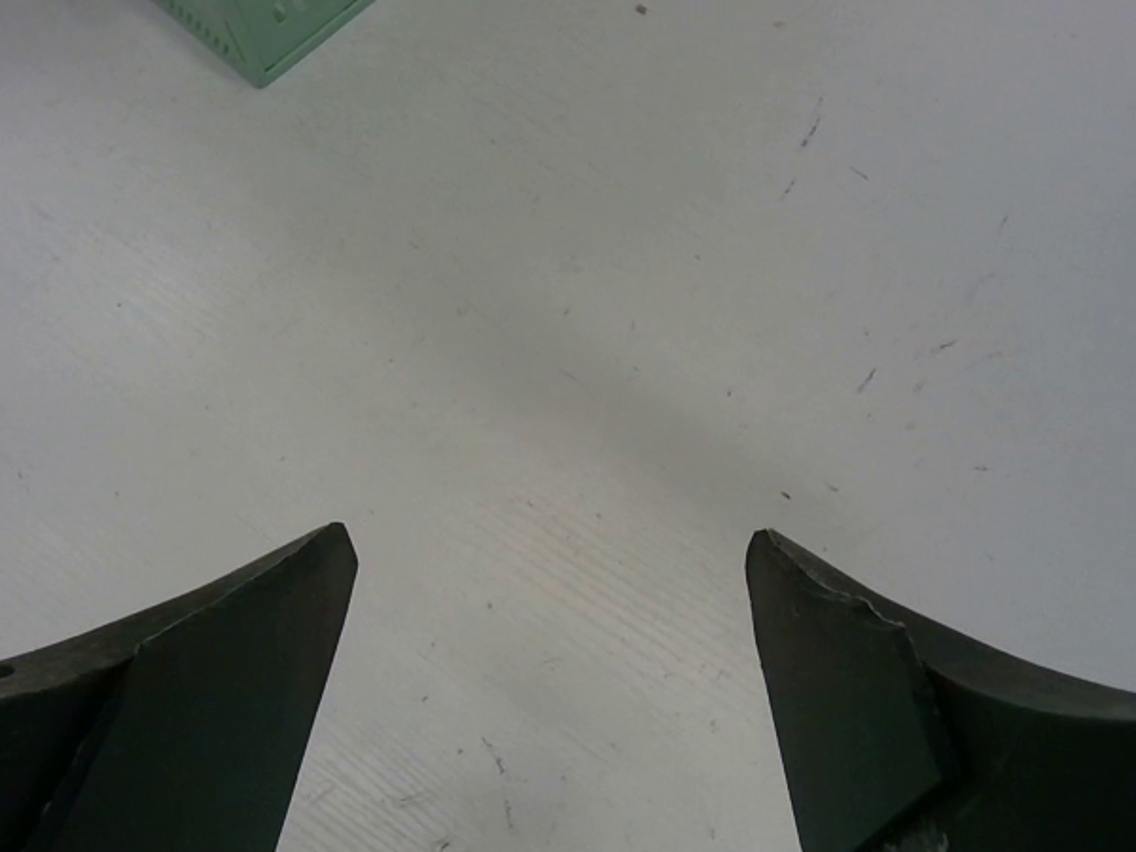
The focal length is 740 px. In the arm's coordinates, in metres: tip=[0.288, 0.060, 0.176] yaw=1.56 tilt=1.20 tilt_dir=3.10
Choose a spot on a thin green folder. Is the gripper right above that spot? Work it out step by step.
Thin green folder: at (262, 36)
Spot straight below the gripper: (534, 627)
Error right in the picture ≈ -0.135 m
Error up in the picture ≈ 0.268 m
Picture right, in the arm's axes = (cos(yaw), sin(yaw)) = (cos(1.56), sin(1.56)) = (0.011, 1.000)
Picture up, in the arm's axes = (-sin(yaw), cos(yaw)) = (-1.000, 0.011)
Move = error right × picture right + error up × picture up = -0.135 × (0.011, 1.000) + 0.268 × (-1.000, 0.011) = (-0.269, -0.132) m
Goal = tip + move = (0.288, 0.060) + (-0.269, -0.132) = (0.019, -0.072) m
Length of the move = √((-0.269)² + (-0.132)²) = 0.300 m
Lined up (within 0.02 m)? 0.300 ≥ 0.02, so no
